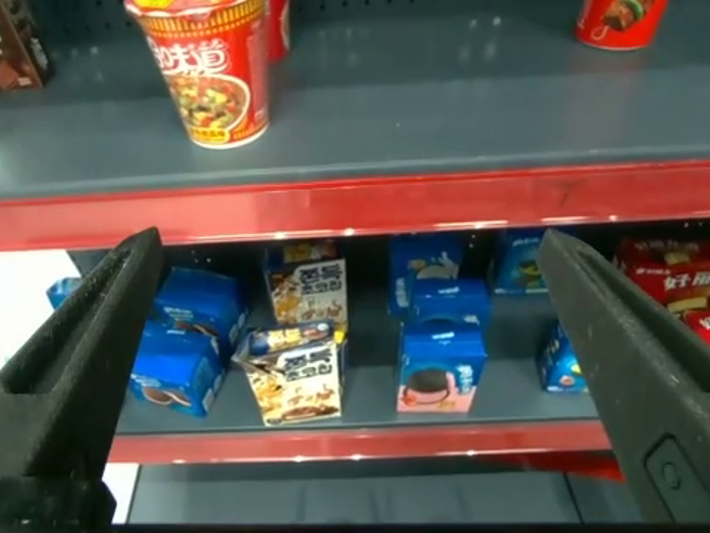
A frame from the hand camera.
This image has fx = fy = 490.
<question>distance camera the spot at pixel (468, 175)</question>
<answer>13.4 inches</answer>
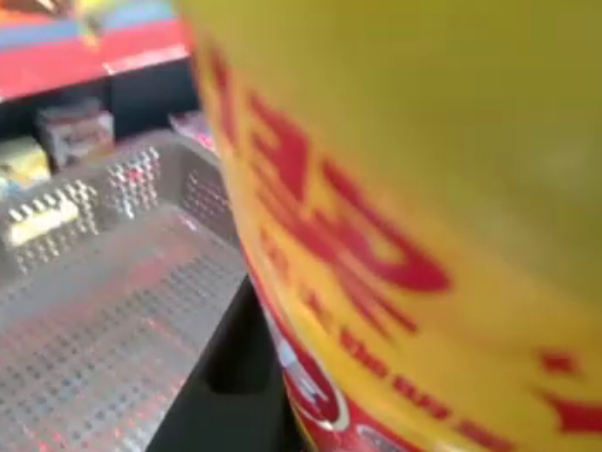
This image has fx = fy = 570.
<question>distance camera the spot at pixel (95, 64)</question>
<answer>24.9 inches</answer>
